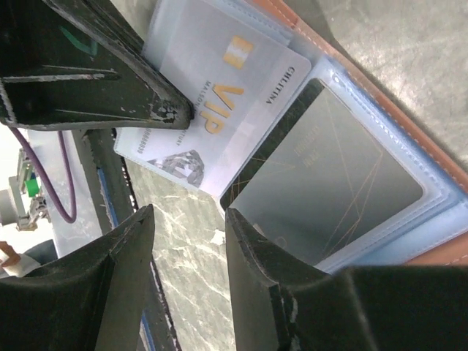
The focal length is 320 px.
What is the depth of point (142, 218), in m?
0.124
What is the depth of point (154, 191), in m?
0.266
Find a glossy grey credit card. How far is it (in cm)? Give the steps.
Pixel: (322, 184)
Edge pixels: (266, 139), (377, 224)
Apparent size = √((377 - 266)² + (224 - 139)²) = 140 px
Actual size ≈ 5.4 cm
Distance = focal length · actual size / apparent size = 320 · 5.4 / 140 = 12.3 cm
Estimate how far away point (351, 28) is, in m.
0.113
